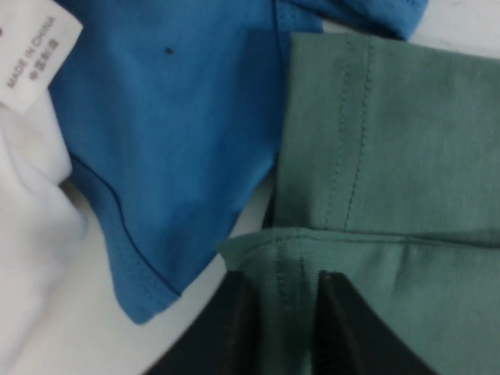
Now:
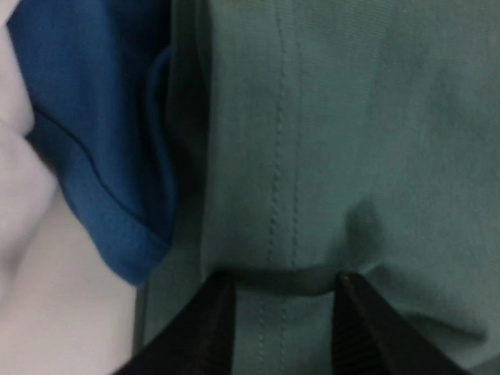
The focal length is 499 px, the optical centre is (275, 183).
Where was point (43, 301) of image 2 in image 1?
[77, 321]
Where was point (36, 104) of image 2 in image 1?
[75, 156]
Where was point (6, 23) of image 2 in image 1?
[47, 89]
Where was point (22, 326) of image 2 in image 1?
[58, 342]
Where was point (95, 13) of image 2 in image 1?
[125, 79]
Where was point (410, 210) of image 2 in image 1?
[417, 270]
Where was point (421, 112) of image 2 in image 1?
[431, 177]
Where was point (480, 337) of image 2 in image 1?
out of view
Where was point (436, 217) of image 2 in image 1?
[444, 280]
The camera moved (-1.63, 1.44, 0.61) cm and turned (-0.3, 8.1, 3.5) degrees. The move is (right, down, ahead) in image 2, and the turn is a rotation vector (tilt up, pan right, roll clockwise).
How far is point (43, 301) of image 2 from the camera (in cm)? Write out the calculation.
Same point in image 1: (77, 321)
Lens distortion: small
With the camera's turn undone = (77, 321) rotated by (0.3, -8.1, -3.5) degrees = (0, 342)
Shift in x = 0 - 43 = -43 px
Pixels from centre = 0 - 275 = -275 px
Depth = (focal length * move right - pixels from centre * move ahead) / shift = (499 * (-1.63) - (-275) * 0.61) / (-43) = (-813.37 - (-167.75)) / (-43) = -645.62 / (-43) = 15.0 cm
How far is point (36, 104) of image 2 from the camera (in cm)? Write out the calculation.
Same point in image 1: (75, 156)
Lens distortion: small
With the camera's turn undone = (75, 156) rotated by (0.3, -8.1, -3.5) degrees = (-14, 167)
Shift in y = 167 - 104 = 63 px
Pixels from centre = 167 - 183 = -16 px
Depth = (focal length * move down - pixels from centre * move ahead) / shift = (499 * 1.44 - (-16) * 0.61) / 63 = (718.56 - (-9.76)) / 63 = 728.32 / 63 = 11.6 cm
